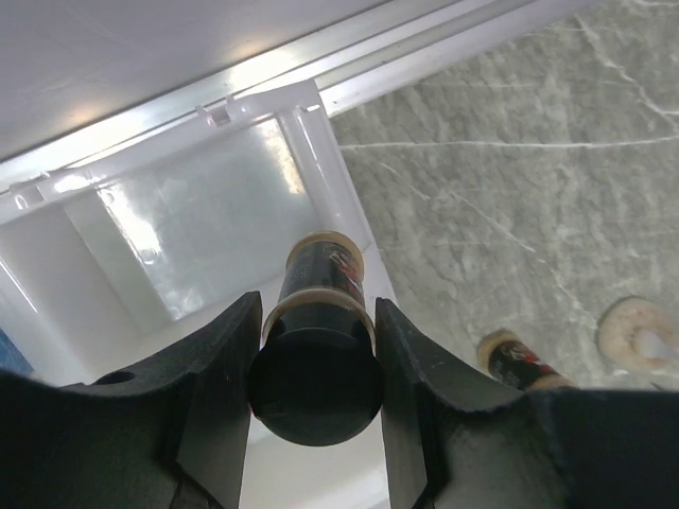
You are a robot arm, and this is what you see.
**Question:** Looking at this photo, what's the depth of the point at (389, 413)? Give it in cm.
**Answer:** The camera is 11.2 centimeters from the point at (389, 413).

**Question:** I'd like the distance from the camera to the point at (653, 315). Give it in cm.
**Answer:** It's about 37.0 centimeters away.

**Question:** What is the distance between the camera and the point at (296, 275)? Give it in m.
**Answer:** Its depth is about 0.160 meters.

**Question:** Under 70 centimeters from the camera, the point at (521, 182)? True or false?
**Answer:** True.

